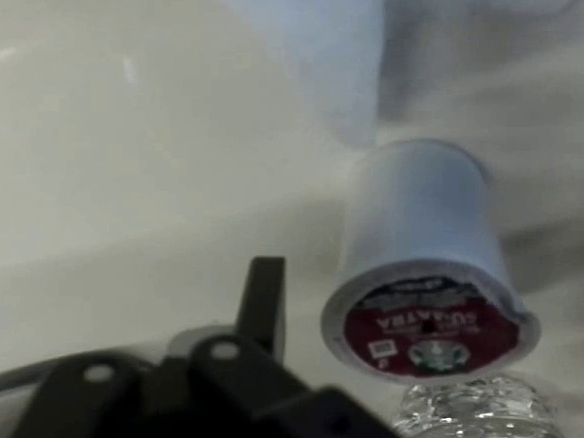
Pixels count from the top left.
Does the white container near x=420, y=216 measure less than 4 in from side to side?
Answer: yep
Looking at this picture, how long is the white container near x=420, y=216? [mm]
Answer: around 62 mm
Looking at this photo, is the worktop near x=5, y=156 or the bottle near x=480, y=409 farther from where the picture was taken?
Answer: the bottle
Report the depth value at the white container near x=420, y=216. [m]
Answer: around 0.170 m
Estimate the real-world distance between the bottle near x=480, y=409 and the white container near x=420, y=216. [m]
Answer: around 0.136 m
